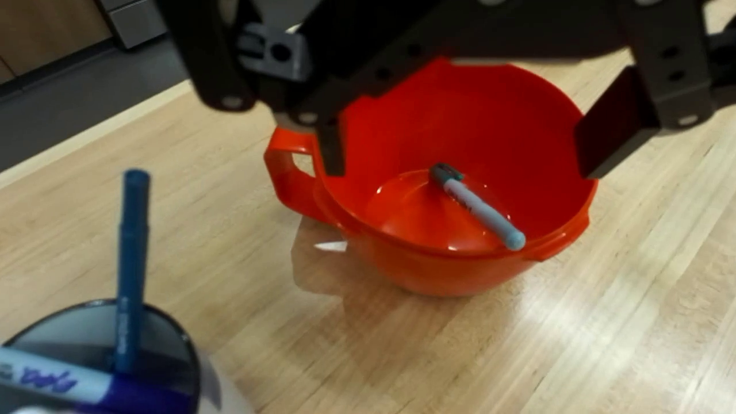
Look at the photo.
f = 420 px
### How far does the spot at 360,270 lie from the point of view of this shot?
a. 40.7 centimetres
b. 13.3 centimetres
c. 28.1 centimetres
d. 19.3 centimetres
c

### Depth of the spot at 355,271 from the viewer?
a. 8.6 centimetres
b. 50.6 centimetres
c. 28.0 centimetres
d. 15.5 centimetres
c

### Can you estimate how far the spot at 360,270 is from the spot at 355,271?
0.4 centimetres

